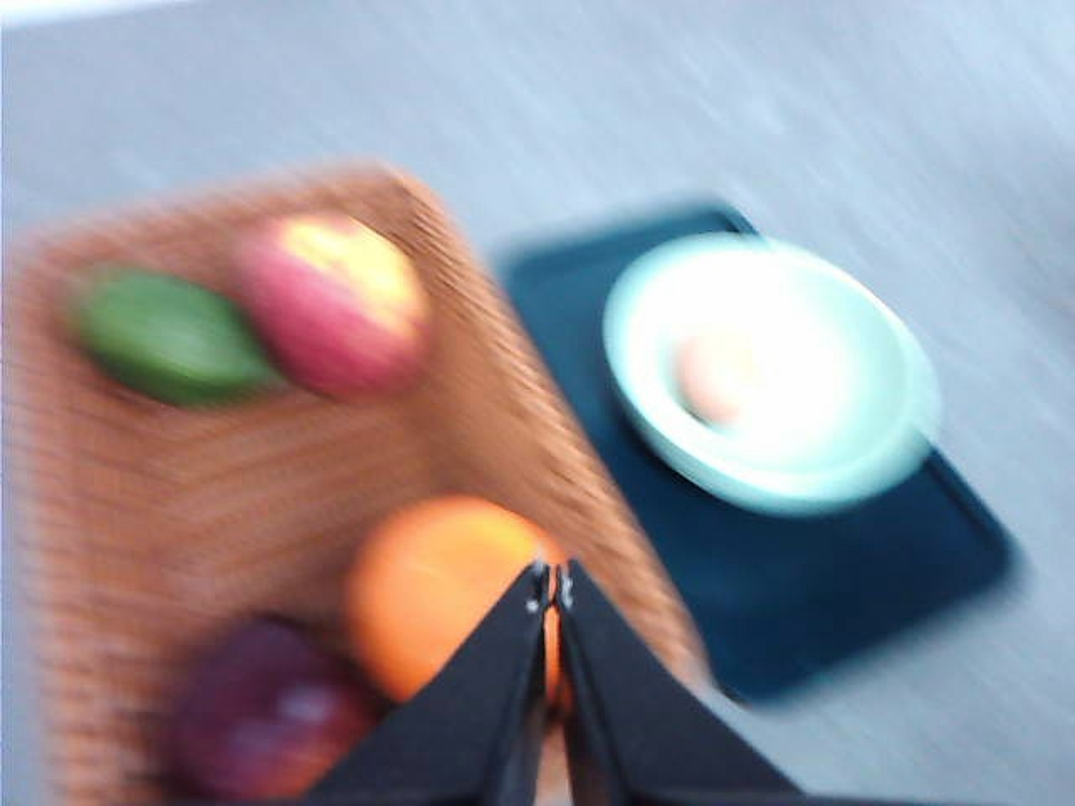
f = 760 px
Determine whether the green fruit @ column 167, row 336 is narrower than 130 mm. Return a boolean.
true
Tell me how far into the scene the basket sits, measured from the camera. I need it in millimeters. Number only.
334
Please compare the green fruit @ column 167, row 336 and the dark purple fruit @ column 269, row 712 and say which is nearer to the camera.
dark purple fruit
Depth reading at the red-yellow apple in millimeters? Number only.
319
